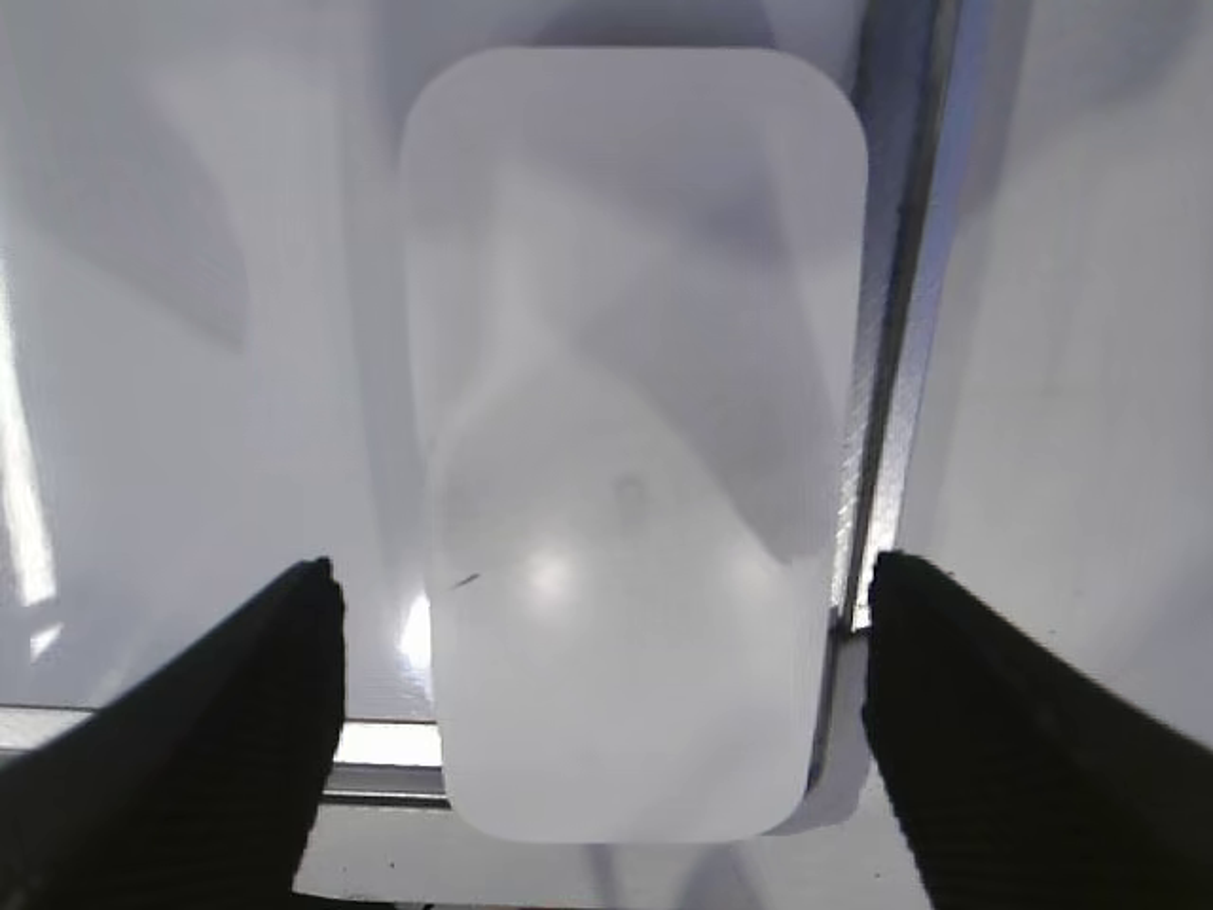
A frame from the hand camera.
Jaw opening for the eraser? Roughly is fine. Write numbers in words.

Six centimetres

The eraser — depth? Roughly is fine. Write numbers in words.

Thirteen centimetres

